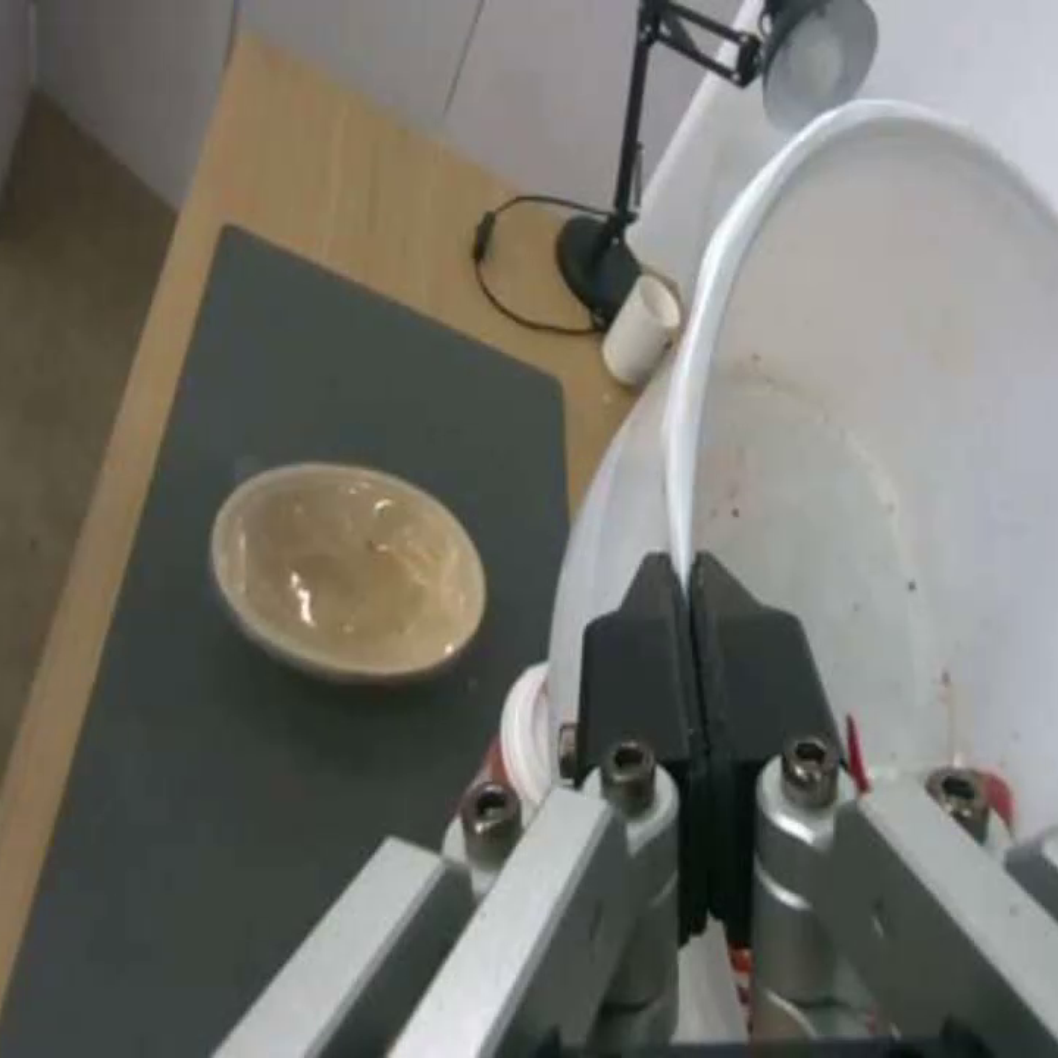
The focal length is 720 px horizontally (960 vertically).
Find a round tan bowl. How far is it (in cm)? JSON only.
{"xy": [344, 567], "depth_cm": 62.4}
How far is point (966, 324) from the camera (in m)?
0.234
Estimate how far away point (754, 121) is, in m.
1.097
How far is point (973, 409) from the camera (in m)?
0.245
